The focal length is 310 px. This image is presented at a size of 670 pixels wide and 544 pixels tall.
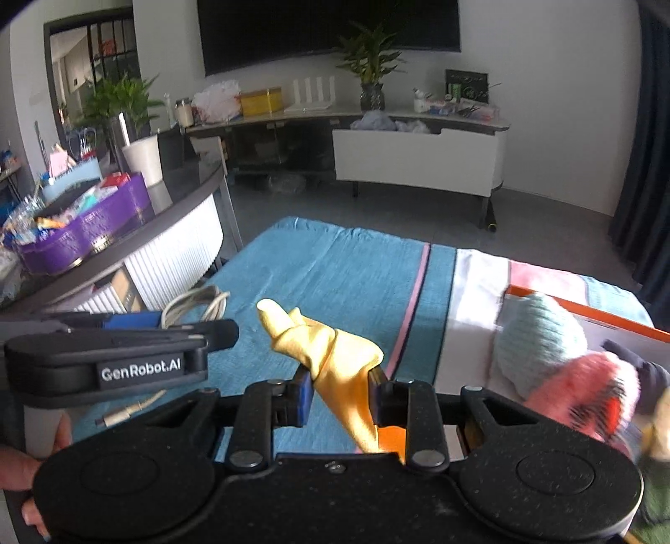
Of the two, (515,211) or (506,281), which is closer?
(506,281)

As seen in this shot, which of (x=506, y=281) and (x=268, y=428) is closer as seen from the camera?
(x=268, y=428)

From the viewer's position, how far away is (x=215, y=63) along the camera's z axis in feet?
4.289

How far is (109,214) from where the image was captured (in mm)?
382

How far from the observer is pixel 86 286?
0.366 m

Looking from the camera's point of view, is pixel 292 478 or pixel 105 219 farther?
pixel 105 219

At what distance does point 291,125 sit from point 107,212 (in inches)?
41.60

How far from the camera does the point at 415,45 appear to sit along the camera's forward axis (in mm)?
968

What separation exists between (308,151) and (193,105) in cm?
66.3

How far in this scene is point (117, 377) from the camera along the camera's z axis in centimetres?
11.3

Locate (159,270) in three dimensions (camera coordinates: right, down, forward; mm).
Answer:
(-334, -46, 524)

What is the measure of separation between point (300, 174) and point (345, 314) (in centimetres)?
132.0

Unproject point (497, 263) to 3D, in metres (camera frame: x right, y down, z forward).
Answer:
(0.193, -0.038, 0.335)

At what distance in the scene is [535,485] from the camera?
0.041 metres

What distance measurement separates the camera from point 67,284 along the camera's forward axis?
0.336 meters

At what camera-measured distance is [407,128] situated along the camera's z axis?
0.982m

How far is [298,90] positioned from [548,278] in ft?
4.893

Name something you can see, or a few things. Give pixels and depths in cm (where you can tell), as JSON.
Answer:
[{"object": "cable", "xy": [196, 301]}, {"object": "orange-rimmed box", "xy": [607, 320]}, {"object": "knitted", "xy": [540, 343], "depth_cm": 17.8}, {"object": "yellow glove", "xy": [331, 356], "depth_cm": 14.1}]
